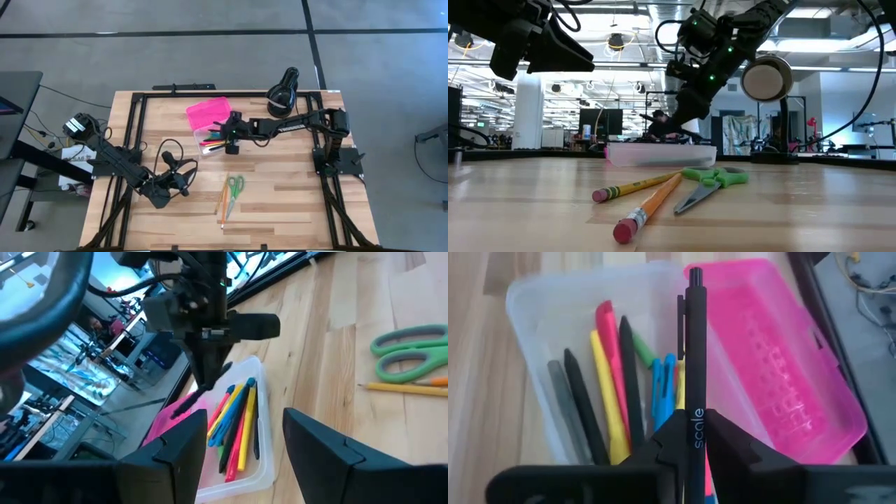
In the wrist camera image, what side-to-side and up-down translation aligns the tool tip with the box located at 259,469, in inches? 1.0 inches right, 4.8 inches down
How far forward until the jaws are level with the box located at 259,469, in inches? Around 4.1 inches
